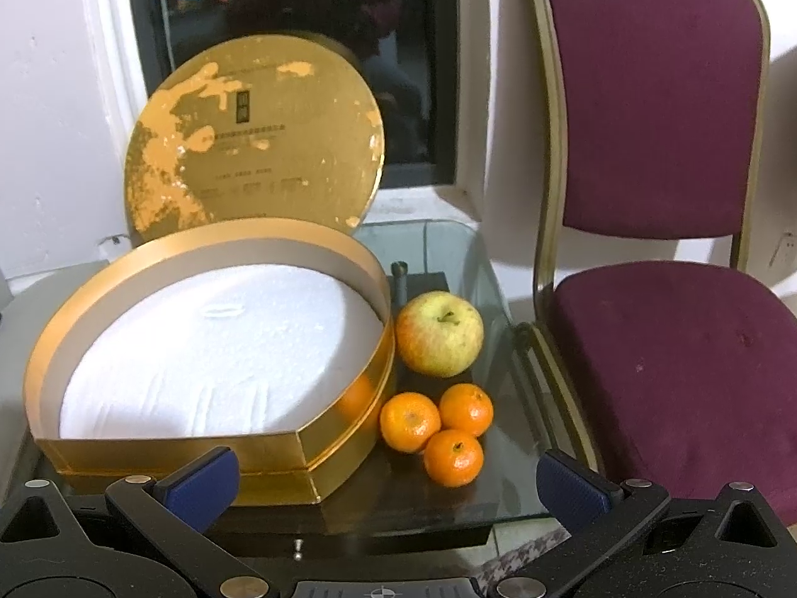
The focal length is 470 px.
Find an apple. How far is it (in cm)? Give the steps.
Position in the image: (439, 331)
Edges: (439, 291), (439, 377)
Apparent span = 377 - 291 = 86 px
True span ≈ 7.8 cm
Depth = focal length · true span / apparent span = 470 · 7.8 / 86 = 42.6 cm
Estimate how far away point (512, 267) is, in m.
0.717
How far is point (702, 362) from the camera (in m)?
0.424
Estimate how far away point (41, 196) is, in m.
0.569
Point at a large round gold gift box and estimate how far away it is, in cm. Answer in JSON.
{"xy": [257, 152], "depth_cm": 54.7}
